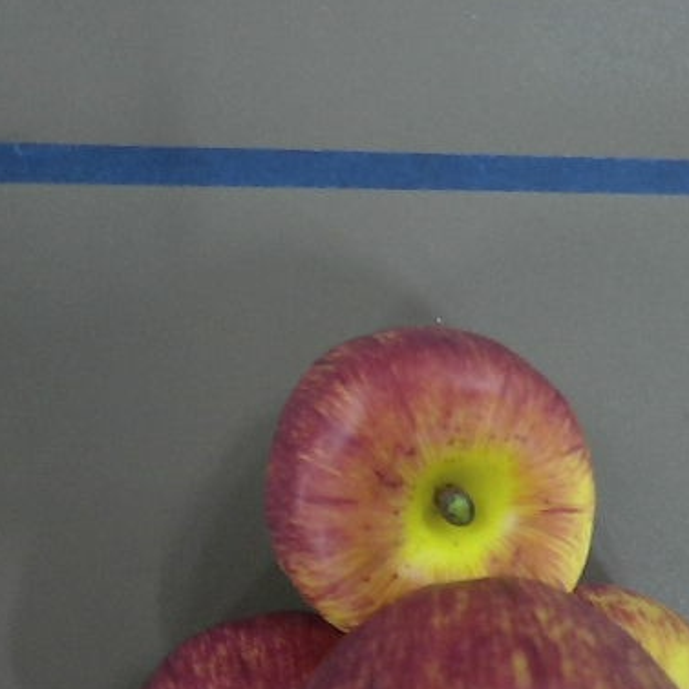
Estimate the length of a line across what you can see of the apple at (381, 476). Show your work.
Physical size ≈ 6.4 cm
Endpoints: (267, 497), (583, 440)
Apparent size = sqrt((583 - 267)^2 + (497 - 440)^2) = 321 px
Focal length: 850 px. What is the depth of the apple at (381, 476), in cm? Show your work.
Depth = focal length * physical size / apparent size = 850 * 6.4 / 321 = 16.9 cm
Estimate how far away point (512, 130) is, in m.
0.223
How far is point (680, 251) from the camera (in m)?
0.232
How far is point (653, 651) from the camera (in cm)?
17.8
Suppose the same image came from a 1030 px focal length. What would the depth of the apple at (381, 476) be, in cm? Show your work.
Depth = focal length * physical size / apparent size = 1030 * 6.4 / 321 = 20.5 cm
